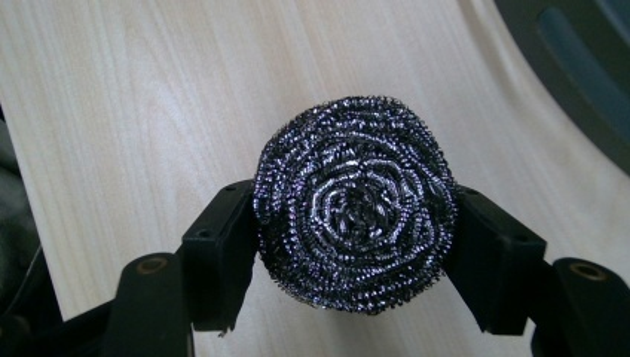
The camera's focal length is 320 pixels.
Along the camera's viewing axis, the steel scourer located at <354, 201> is 6.8 centimeters out.
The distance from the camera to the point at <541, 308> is 6.3 centimeters.
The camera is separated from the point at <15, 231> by 23.3 centimeters.
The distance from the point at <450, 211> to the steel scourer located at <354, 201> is 2.3 centimeters.
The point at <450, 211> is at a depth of 7.3 centimeters.
